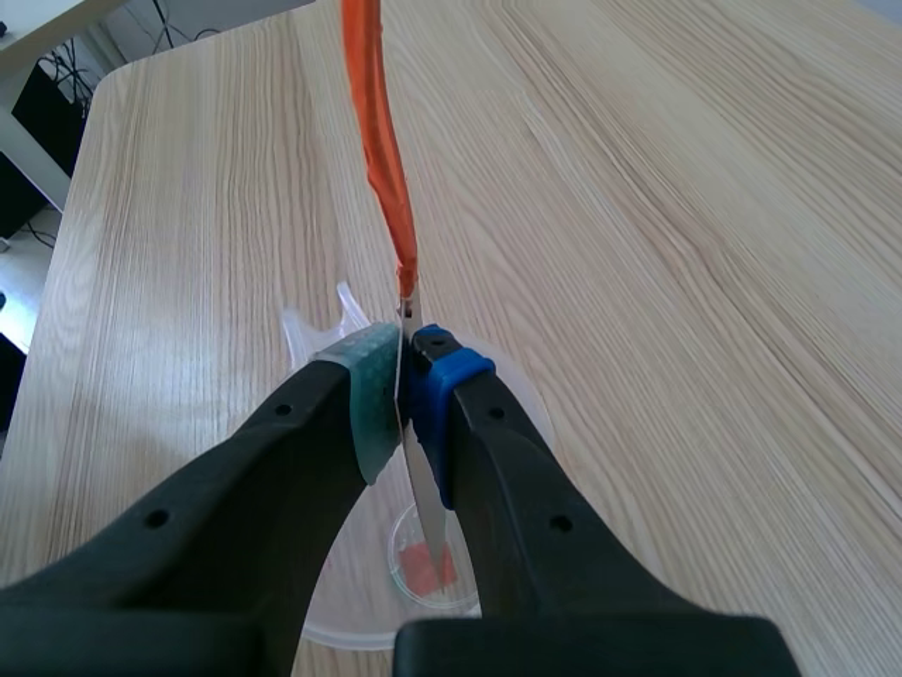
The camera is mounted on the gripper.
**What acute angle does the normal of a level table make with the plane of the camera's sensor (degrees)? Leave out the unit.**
53

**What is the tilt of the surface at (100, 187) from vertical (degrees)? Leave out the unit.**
90

